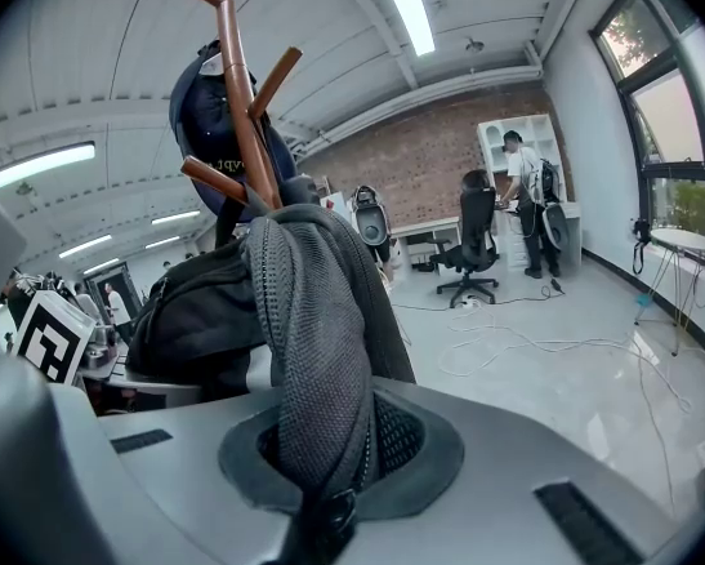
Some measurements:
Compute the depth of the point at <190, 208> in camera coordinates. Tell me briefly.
The range from the camera to the point at <190, 208> is 389.1cm.
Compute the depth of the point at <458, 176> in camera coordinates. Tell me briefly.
The range from the camera to the point at <458, 176> is 237.7cm.
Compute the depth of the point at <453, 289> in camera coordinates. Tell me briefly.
The range from the camera to the point at <453, 289> is 212.4cm.
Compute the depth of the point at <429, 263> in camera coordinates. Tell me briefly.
The range from the camera to the point at <429, 263> is 290.4cm.
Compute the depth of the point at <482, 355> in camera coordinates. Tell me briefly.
The range from the camera to the point at <482, 355> is 111.8cm.
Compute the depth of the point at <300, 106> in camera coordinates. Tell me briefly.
The range from the camera to the point at <300, 106> is 214.2cm.
